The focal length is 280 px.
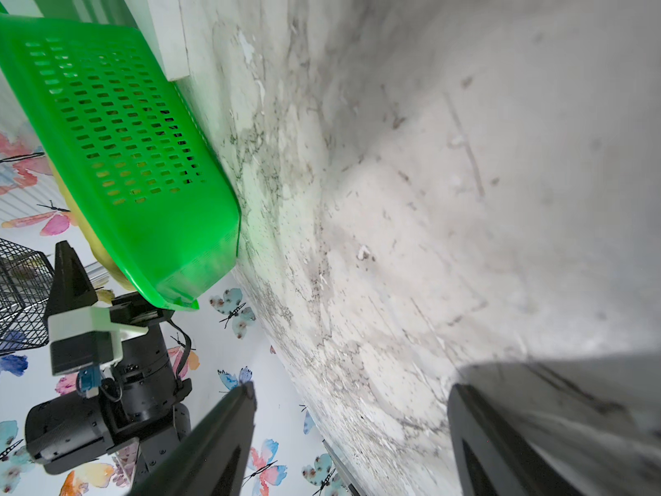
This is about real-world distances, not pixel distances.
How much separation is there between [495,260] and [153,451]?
0.405 metres

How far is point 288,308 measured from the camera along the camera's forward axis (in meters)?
0.309

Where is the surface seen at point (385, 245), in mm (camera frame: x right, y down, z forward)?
(20, -1, 97)

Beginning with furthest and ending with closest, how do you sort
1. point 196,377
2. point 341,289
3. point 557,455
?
point 196,377, point 341,289, point 557,455

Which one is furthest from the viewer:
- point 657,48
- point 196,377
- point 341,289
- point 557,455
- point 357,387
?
point 196,377

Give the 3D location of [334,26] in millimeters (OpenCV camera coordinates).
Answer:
(1, -54, 72)

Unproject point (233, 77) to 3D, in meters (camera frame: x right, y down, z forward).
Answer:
(-0.048, -0.080, 0.141)

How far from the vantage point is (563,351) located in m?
0.058

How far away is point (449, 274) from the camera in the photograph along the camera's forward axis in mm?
77

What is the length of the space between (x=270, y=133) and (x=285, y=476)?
0.954 meters

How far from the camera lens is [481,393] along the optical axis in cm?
8.9

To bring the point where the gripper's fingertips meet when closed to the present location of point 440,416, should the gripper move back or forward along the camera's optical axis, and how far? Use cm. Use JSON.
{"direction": "forward", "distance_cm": 2.5}

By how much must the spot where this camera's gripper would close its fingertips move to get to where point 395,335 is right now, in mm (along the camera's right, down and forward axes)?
(23, -14, 26)

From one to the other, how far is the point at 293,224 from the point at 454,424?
12.0 centimetres

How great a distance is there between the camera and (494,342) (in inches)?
2.91

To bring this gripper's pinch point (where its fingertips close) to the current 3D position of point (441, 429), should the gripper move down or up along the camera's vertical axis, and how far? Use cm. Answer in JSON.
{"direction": "down", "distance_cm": 2.7}

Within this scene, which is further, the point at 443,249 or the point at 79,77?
the point at 79,77

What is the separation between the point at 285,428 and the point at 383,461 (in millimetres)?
672

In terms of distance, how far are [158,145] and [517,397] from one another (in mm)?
275

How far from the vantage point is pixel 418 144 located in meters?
0.066

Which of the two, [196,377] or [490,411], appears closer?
[490,411]

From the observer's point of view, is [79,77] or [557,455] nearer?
[557,455]

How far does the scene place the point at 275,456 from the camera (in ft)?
2.667

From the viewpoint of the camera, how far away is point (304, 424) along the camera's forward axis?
0.845 m

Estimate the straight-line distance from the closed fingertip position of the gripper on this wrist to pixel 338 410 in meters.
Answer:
0.279

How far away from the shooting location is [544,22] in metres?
0.038

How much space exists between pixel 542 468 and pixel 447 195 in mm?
63
